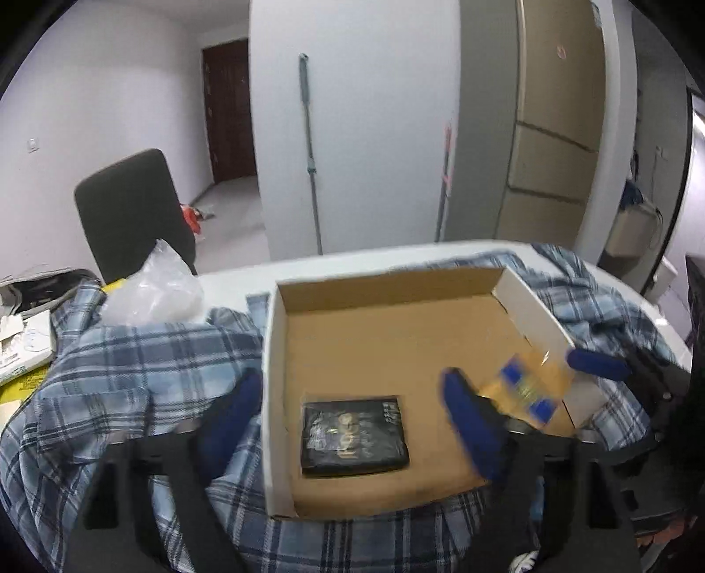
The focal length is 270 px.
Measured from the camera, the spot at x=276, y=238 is 134.0 cm away.
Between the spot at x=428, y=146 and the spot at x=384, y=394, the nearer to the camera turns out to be the spot at x=384, y=394.
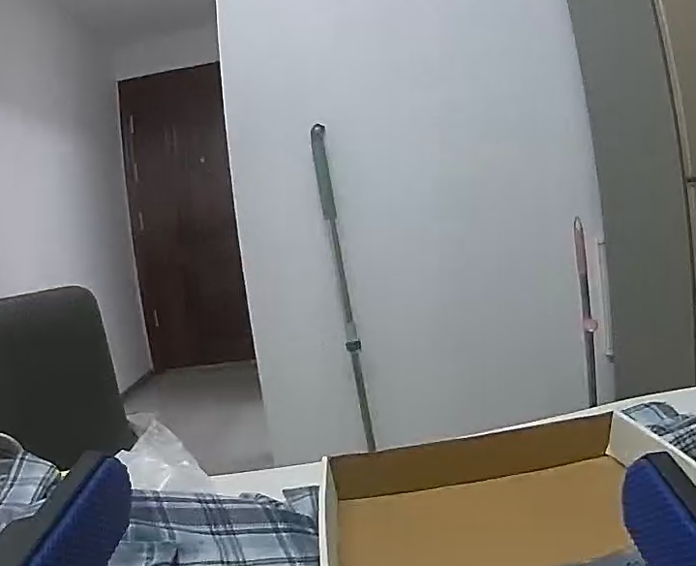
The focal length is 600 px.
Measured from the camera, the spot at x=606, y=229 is 147.2 cm away.
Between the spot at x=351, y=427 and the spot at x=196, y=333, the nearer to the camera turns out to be the spot at x=351, y=427.
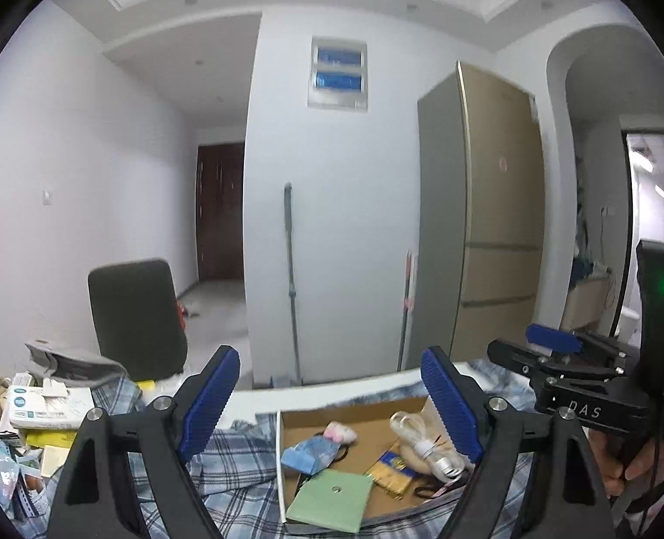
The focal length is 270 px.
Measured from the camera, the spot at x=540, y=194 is 97.2 cm away.
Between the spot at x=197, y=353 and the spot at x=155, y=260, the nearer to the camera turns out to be the spot at x=155, y=260.
